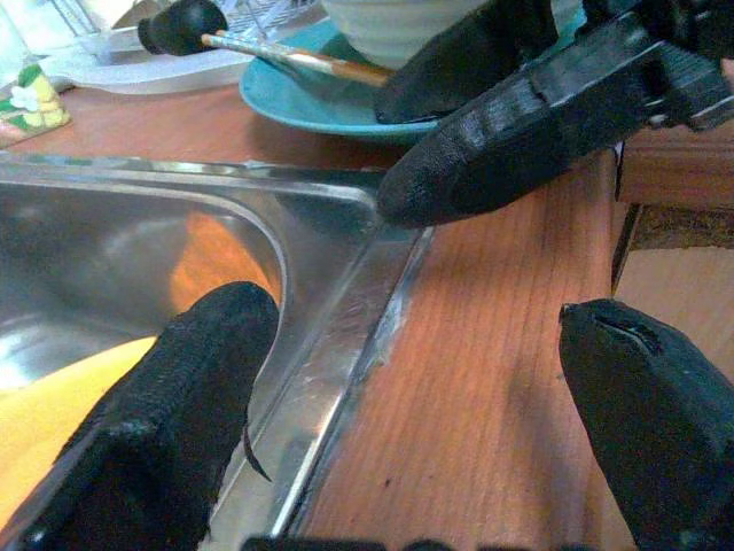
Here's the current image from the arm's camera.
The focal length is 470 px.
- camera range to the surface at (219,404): 7 cm
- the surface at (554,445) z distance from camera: 12 cm
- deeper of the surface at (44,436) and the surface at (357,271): the surface at (44,436)
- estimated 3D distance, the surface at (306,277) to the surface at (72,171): 22 cm
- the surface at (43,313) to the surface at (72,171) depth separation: 8 cm
